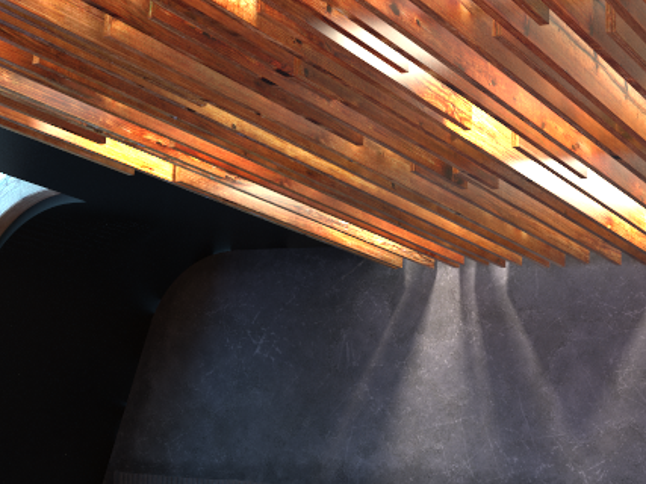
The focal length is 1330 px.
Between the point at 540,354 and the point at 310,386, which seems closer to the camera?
the point at 540,354

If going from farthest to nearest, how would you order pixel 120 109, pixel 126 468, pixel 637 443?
pixel 126 468
pixel 637 443
pixel 120 109

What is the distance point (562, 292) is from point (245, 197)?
1947 mm

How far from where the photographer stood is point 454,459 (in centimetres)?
703

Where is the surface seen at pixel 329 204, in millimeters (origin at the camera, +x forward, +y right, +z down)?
(5728, 22, -161)

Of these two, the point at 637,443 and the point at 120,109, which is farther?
the point at 637,443

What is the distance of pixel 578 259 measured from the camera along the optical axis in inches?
262

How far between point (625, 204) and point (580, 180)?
1.91ft

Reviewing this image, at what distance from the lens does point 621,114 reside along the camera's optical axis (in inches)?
163

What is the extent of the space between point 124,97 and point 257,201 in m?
1.74

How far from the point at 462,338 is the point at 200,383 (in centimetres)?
163

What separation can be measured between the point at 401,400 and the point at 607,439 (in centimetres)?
109

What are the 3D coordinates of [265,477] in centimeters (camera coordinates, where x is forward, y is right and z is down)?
(753, -33, 131)

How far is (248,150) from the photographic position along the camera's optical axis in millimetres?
4782

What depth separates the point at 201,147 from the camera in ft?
16.0

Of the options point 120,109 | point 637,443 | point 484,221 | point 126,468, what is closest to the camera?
point 120,109

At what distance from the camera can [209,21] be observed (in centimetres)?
343

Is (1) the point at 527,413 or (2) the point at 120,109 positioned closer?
(2) the point at 120,109

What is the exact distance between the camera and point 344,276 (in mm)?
7517

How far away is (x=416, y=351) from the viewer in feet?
23.7

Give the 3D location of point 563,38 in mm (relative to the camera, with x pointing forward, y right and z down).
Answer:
(3703, 652, -559)

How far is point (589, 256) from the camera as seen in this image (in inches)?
271

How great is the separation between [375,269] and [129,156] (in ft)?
8.33
